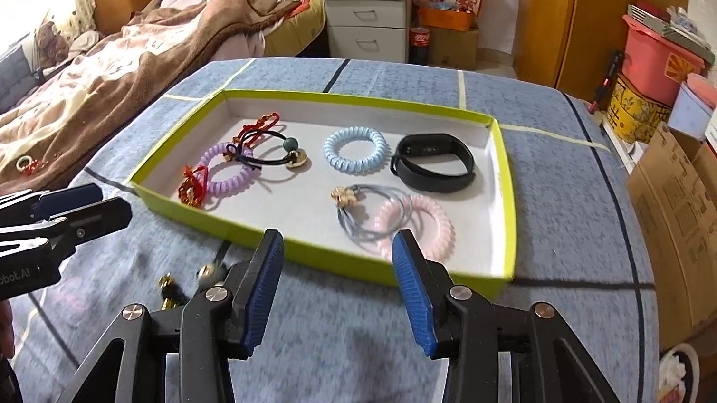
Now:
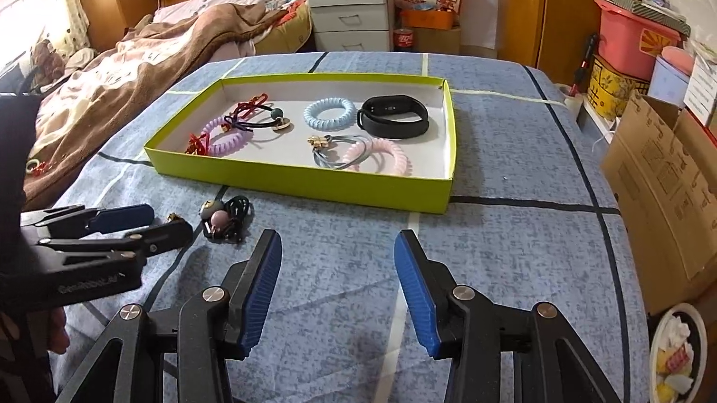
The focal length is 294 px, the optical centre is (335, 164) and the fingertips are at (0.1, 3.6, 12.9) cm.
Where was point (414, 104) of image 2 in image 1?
[456, 146]
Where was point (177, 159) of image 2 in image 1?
[169, 205]
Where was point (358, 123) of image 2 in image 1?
[390, 167]
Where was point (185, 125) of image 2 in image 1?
[180, 150]
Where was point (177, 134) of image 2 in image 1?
[171, 162]
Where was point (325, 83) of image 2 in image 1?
[349, 107]
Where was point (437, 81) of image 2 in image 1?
[484, 118]
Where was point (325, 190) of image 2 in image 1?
[353, 269]
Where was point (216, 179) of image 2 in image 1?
[216, 232]
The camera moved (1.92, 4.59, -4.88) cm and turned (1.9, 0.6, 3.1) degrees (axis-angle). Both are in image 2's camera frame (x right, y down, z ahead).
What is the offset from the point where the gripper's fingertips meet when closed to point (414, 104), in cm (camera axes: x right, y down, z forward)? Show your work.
In image 1: (456, 146)
Lens distortion: small
Corrected for the turn = (456, 146) rotated by (-1.9, -0.6, -3.1) degrees = (451, 149)
Disparity in y = 149 - 104 = 45 px
Pixels from centre = 149 - 164 = -15 px
Depth = (focal length * move down - pixels from centre * move ahead) / disparity = (294 * 4.59 - (-15) * (-4.88)) / 45 = (1349.46 - 73.2) / 45 = 1276.26 / 45 = 28.4 cm
Right of the camera: about 7.9 cm
Down from the camera: about -6.0 cm
From the fingertips = (right, down, depth) - fingertips = (7.9, -6.0, 28.4) - (0.1, 3.6, 12.9) = (7.8, -9.6, 15.5) cm
Between the fingers? no
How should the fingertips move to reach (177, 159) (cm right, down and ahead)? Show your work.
In image 1: (169, 205)
Lens distortion: too large to triangulate
Estimated depth: about 23.2 cm
Right of the camera: about -14.0 cm
Down from the camera: about -0.5 cm
From the fingertips = (right, down, depth) - fingertips = (-14.0, -0.5, 23.2) - (0.1, 3.6, 12.9) = (-14.1, -4.1, 10.3) cm
Between the fingers? no
